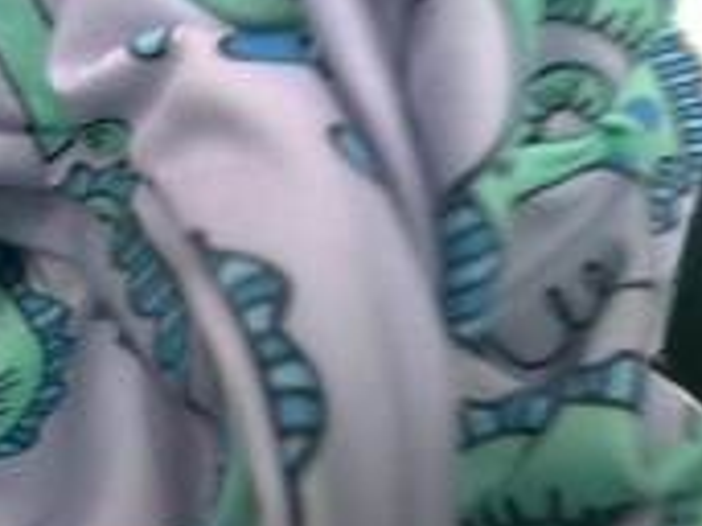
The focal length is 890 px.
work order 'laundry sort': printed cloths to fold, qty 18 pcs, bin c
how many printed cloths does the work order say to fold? the work order says to fold 18 pcs.
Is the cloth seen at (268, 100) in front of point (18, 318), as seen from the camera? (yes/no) Yes
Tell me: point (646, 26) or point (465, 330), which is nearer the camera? Point (465, 330)
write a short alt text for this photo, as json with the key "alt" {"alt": "blurry close-up of crumpled pale lilac fabric with a green and blue cartoon print"}
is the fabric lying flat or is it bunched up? it's bunched up, with folds and creases running through it.
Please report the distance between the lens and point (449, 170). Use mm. 74 millimeters
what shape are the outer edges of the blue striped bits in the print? scalloped, with rounded bumps
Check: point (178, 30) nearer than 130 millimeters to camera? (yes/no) Yes
